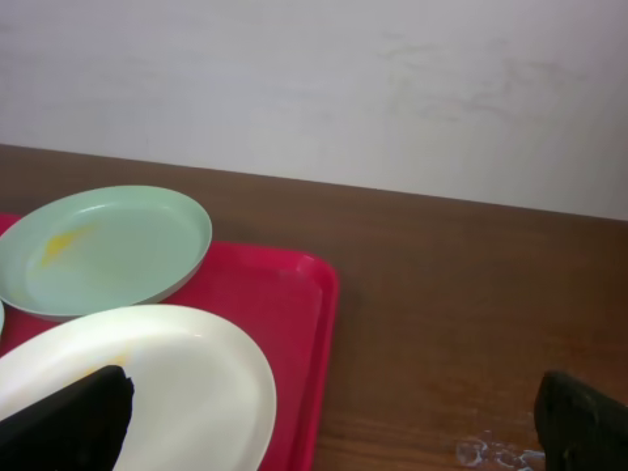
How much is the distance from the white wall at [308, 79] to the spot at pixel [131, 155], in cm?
Approximately 30.0 cm
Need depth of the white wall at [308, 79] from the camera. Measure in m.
Approximately 0.557 m
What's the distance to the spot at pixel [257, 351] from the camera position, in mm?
Approximately 303 mm
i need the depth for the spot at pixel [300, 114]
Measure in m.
Approximately 0.583 m
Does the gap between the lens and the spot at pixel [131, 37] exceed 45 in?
No
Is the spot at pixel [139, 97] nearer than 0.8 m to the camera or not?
Yes
